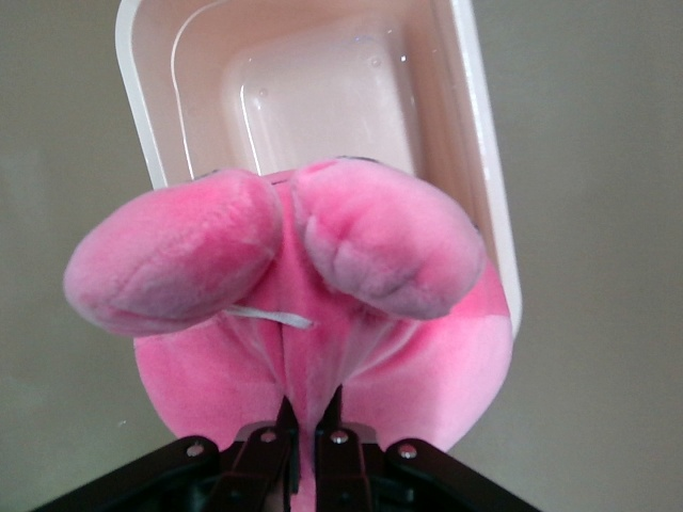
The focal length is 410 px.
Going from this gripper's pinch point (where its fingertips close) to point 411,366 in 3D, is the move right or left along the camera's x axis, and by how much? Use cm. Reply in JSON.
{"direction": "right", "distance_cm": 3.6}

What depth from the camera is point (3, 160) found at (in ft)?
1.493

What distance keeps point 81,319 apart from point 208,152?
10.79 inches

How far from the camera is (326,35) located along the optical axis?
399 millimetres

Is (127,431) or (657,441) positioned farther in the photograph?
(127,431)

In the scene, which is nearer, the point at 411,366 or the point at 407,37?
the point at 411,366

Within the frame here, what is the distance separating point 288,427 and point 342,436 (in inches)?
0.73

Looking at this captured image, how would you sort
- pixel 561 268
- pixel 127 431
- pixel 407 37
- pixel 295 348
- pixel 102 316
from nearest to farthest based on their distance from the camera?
pixel 102 316
pixel 295 348
pixel 407 37
pixel 561 268
pixel 127 431

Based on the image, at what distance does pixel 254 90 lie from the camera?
41.4cm

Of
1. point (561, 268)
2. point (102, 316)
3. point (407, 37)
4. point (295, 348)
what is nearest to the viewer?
point (102, 316)

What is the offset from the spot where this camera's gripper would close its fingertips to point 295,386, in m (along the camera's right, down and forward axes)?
(-0.006, -0.016, -0.022)

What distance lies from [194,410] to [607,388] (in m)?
0.454

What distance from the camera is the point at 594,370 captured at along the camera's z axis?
440mm

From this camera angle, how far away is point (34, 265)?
1.558 ft

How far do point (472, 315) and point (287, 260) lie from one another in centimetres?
7.6

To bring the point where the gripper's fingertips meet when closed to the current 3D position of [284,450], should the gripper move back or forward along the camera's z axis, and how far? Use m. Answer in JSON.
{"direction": "back", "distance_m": 0.051}

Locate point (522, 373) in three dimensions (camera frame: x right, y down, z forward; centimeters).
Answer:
(19.4, 12.7, 44.8)

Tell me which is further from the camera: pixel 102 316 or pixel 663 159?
pixel 663 159

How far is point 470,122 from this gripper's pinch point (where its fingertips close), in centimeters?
21.1

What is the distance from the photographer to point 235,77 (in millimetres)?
410

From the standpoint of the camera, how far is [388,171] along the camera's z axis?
0.151 metres

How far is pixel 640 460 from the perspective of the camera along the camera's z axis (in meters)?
0.454

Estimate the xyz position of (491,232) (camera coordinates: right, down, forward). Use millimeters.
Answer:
(102, -18, 286)

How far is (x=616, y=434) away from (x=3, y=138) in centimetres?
75.0

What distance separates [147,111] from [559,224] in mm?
384

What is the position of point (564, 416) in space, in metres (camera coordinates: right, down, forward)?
(0.243, 0.176, 0.452)

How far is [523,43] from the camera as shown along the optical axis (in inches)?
15.26
